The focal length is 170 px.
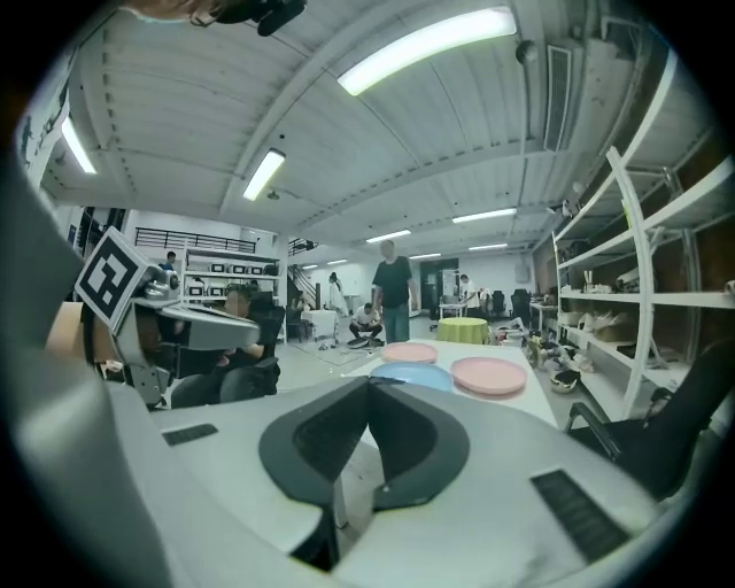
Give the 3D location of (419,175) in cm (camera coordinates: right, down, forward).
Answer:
(74.6, -166.2, 218.9)

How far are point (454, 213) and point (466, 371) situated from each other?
158.42 inches

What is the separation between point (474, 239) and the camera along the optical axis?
4.955 m

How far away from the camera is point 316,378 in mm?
2123

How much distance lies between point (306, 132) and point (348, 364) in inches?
126.20

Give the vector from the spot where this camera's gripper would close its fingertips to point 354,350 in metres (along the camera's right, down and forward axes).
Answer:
(-0.256, 1.108, 3.084)

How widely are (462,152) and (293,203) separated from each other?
3139 mm

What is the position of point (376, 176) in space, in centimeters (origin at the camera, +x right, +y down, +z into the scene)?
(12.7, -180.1, 245.9)

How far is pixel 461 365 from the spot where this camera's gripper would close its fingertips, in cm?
62.4

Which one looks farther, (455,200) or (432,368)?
(455,200)

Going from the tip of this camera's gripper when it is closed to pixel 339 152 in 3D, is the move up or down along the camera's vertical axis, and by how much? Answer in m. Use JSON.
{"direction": "up", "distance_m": 1.877}

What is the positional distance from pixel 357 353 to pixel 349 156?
316.7 centimetres

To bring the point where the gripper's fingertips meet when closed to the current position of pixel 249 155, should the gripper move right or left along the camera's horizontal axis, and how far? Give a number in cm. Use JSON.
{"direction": "left", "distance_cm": 141.1}

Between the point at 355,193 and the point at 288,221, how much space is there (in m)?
2.086

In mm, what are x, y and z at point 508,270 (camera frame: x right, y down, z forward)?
(4788, -667, 4974)

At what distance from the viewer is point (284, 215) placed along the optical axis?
370.1 centimetres

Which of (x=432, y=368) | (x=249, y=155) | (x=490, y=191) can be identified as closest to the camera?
(x=432, y=368)

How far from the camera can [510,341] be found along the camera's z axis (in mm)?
1898

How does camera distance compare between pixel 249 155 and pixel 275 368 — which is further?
pixel 249 155

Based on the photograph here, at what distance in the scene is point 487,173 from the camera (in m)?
2.095

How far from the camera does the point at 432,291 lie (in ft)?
18.548

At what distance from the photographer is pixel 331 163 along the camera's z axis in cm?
214.0

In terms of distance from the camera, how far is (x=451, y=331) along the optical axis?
72.63 inches

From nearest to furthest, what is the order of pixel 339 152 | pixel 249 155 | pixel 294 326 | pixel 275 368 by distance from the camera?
pixel 275 368
pixel 249 155
pixel 339 152
pixel 294 326

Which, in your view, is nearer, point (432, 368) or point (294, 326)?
point (432, 368)

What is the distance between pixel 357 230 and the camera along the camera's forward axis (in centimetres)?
481.5

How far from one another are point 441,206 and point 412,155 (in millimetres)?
1657
